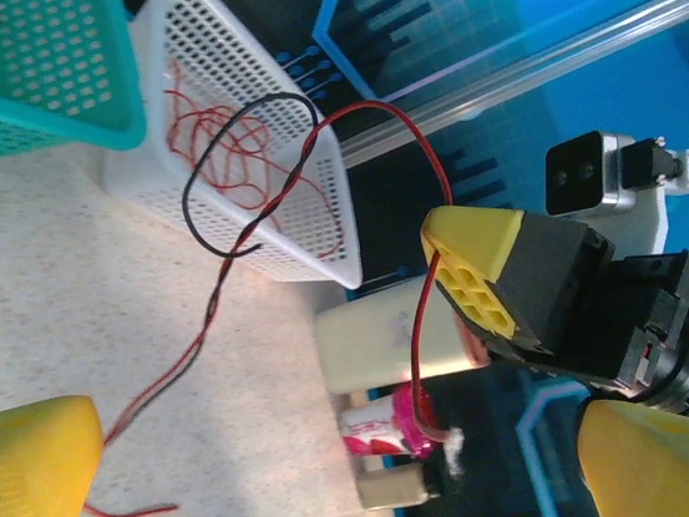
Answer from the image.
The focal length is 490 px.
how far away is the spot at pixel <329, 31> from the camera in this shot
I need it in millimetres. about 661 mm
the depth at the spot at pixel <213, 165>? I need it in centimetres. about 57.8 cm
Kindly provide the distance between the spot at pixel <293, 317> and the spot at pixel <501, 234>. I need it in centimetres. about 47.1 cm
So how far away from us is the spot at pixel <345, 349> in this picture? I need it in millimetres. about 664 mm
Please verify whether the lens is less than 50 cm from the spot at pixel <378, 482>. no
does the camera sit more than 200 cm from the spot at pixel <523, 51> no
